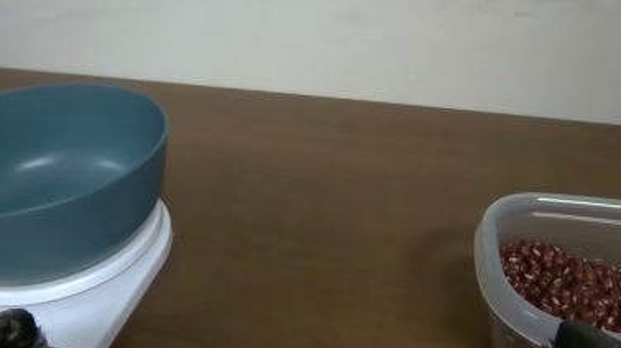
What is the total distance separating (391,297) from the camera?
355 mm

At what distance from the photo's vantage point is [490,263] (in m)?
0.273

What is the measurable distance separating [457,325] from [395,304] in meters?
0.040

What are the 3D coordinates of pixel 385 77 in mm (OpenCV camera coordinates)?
(87, -112, 618)

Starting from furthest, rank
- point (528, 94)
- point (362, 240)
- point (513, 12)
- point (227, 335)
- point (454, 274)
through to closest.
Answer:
point (528, 94) > point (513, 12) > point (362, 240) > point (454, 274) > point (227, 335)

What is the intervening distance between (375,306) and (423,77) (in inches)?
13.23

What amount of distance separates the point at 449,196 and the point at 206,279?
21.9 cm

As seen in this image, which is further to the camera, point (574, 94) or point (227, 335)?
point (574, 94)

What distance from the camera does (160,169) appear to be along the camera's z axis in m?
0.326

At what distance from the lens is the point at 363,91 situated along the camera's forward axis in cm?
63.2

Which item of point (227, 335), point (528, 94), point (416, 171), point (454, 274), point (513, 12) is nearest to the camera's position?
point (227, 335)

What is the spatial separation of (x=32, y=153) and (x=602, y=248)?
392 millimetres

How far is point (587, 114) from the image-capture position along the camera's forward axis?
23.29 inches

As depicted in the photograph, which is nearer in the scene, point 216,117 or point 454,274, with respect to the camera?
point 454,274

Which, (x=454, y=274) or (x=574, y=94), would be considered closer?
(x=454, y=274)

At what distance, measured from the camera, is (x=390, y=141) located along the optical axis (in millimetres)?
548

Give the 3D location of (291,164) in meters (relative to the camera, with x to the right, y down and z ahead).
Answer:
(-0.018, -0.009, 0.504)

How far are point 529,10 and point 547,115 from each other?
4.84 inches

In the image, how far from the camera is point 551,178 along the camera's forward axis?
0.491 metres

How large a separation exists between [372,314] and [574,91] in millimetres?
388

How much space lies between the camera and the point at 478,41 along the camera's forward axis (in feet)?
1.887

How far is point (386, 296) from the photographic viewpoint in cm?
35.7

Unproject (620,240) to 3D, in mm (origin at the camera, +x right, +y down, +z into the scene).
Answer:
(182, 39, 318)
